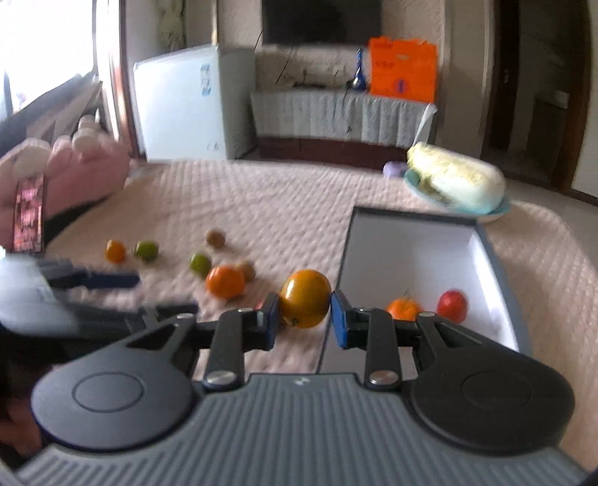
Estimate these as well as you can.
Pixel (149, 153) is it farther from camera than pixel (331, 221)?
yes

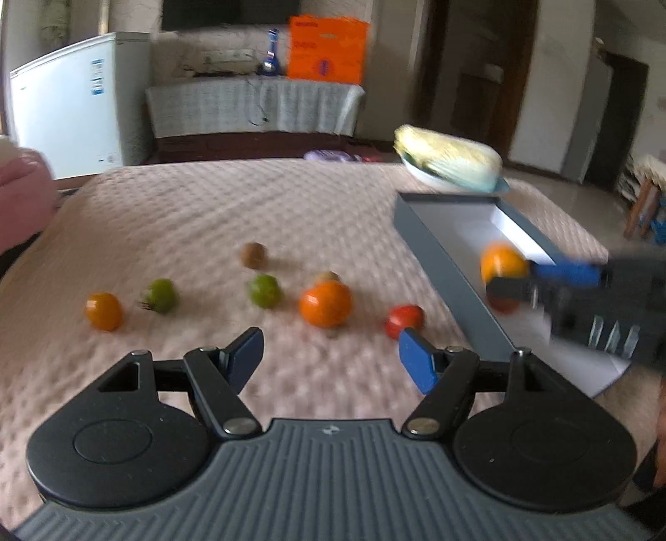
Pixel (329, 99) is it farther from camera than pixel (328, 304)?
yes

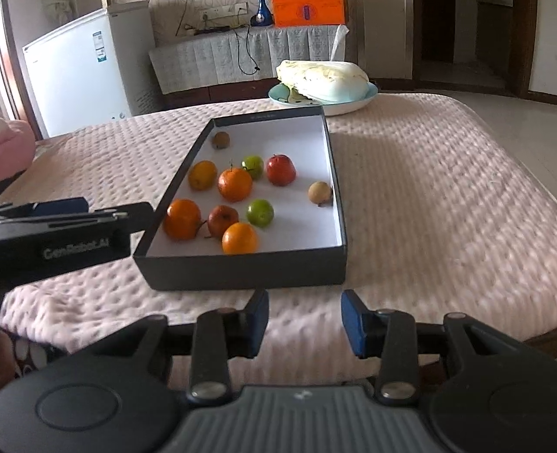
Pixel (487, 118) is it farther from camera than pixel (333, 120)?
yes

